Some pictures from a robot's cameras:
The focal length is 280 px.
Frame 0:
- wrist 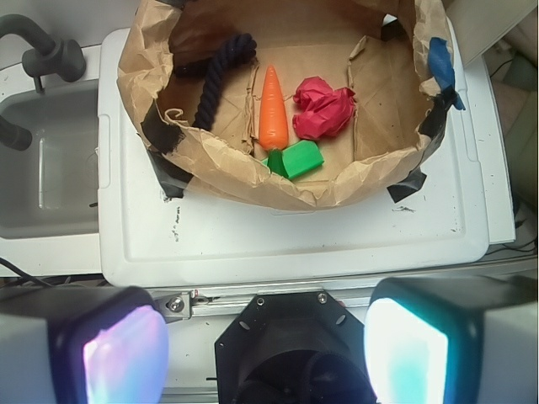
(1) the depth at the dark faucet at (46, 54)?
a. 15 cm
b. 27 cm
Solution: b. 27 cm
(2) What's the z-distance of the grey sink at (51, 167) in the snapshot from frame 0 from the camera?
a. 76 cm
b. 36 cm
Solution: b. 36 cm
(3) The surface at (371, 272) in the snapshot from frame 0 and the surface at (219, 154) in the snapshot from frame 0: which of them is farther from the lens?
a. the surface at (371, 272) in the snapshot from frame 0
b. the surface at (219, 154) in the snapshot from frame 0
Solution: a. the surface at (371, 272) in the snapshot from frame 0
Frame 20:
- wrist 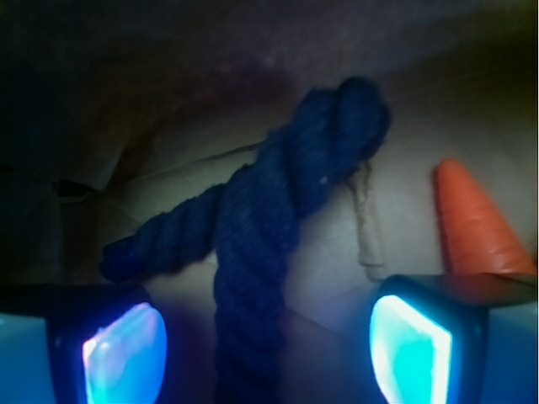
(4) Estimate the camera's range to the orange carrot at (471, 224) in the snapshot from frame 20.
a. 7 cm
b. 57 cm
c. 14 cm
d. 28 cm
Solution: a. 7 cm
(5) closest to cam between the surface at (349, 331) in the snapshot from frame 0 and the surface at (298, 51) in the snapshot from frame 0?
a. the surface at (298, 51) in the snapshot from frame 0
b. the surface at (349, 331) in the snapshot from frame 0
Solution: b. the surface at (349, 331) in the snapshot from frame 0
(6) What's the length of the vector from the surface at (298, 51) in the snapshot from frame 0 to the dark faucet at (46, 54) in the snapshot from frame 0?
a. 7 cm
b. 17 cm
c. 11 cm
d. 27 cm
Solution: d. 27 cm
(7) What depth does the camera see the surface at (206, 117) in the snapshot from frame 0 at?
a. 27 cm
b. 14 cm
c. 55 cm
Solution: a. 27 cm
